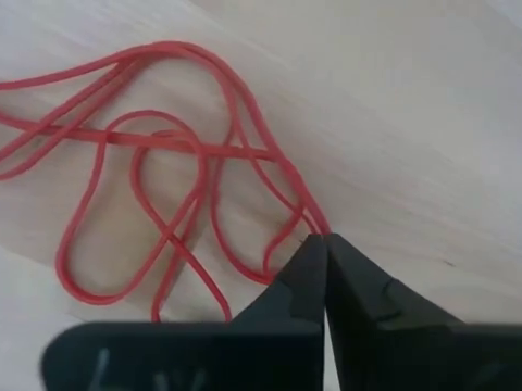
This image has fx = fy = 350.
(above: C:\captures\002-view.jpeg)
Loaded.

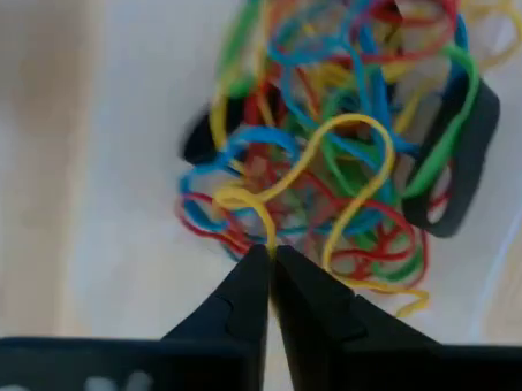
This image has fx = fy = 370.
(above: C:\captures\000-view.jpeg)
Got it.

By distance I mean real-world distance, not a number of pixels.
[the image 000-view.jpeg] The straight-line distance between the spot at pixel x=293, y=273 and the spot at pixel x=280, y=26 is 4 inches.
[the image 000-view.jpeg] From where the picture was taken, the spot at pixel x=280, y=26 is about 6 inches away.
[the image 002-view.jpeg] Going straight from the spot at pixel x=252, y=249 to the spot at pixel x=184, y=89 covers 2 inches.
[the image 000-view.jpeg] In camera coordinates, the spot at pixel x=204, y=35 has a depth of 7 inches.
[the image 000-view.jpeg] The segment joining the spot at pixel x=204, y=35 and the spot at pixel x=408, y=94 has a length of 4 inches.
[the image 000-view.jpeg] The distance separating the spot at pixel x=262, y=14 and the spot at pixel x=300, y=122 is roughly 2 inches.
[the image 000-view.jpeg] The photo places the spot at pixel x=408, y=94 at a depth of 6 inches.
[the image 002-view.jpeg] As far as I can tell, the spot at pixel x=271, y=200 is 5 inches from the camera.
